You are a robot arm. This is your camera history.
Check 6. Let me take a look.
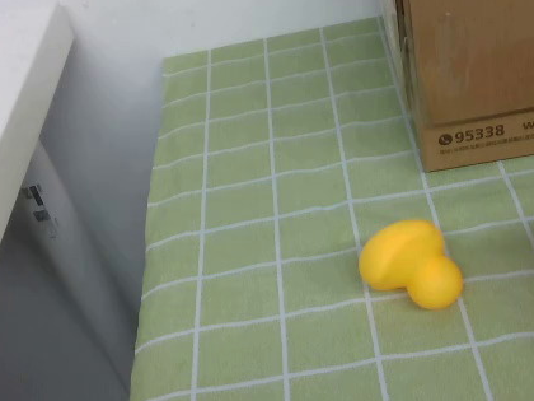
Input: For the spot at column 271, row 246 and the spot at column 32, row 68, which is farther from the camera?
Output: the spot at column 32, row 68
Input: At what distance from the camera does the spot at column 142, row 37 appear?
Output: around 66.1 cm
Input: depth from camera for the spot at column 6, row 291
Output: around 77.1 cm
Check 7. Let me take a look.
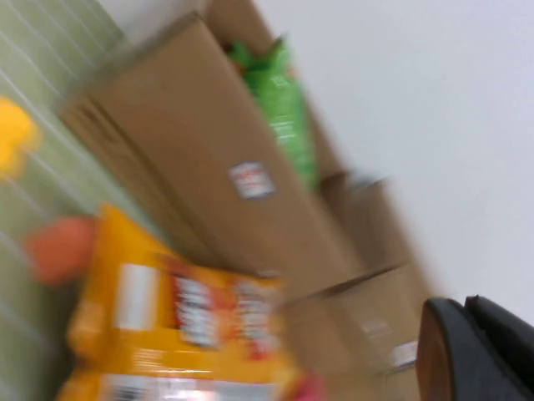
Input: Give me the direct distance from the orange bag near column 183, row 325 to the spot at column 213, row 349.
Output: around 3.5 cm
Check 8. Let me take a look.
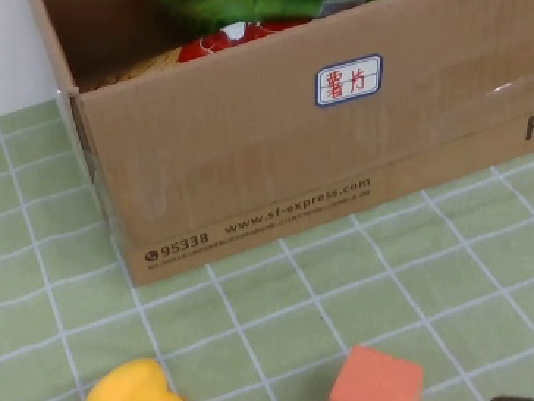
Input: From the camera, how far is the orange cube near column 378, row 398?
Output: around 44.0 cm
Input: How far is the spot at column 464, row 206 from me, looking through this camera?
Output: around 57.8 cm
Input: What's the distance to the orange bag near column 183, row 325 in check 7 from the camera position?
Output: around 34.3 cm
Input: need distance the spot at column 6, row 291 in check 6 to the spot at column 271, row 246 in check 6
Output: around 39.6 cm
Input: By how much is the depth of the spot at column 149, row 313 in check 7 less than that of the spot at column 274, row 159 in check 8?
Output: 19.2 cm
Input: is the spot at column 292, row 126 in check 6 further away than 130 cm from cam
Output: no
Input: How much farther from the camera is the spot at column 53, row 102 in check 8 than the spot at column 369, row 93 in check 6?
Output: 10.9 cm
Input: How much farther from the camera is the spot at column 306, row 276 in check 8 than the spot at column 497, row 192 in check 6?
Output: 7.4 cm
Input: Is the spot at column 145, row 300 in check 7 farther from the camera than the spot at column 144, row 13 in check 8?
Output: no
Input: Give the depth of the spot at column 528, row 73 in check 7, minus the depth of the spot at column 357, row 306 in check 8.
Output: 9.9 cm
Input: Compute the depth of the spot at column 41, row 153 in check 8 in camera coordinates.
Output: around 64.6 cm
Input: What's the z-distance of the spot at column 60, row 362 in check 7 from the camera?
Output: around 34.2 cm
